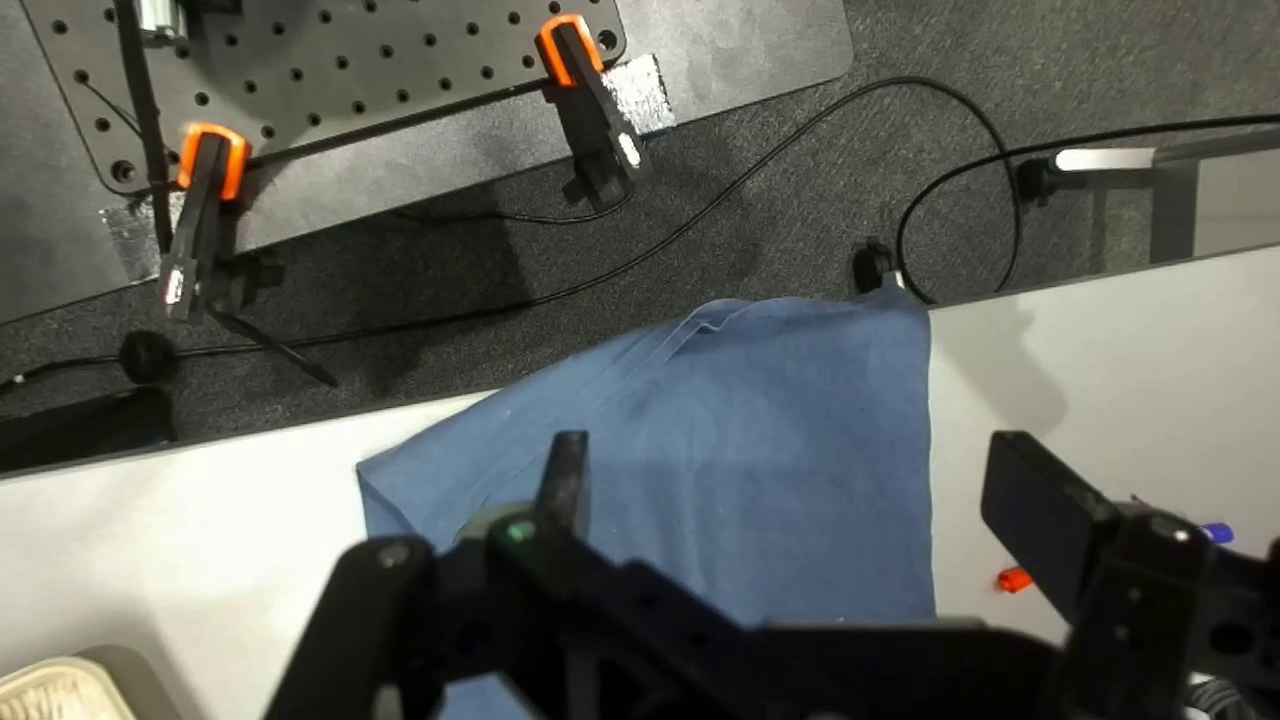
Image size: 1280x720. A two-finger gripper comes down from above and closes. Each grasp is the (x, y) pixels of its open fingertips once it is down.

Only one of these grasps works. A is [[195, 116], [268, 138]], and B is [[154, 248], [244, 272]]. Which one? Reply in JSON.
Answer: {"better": "B", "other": "off_balance"}

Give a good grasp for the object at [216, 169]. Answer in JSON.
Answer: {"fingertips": [[171, 212], [244, 232]]}

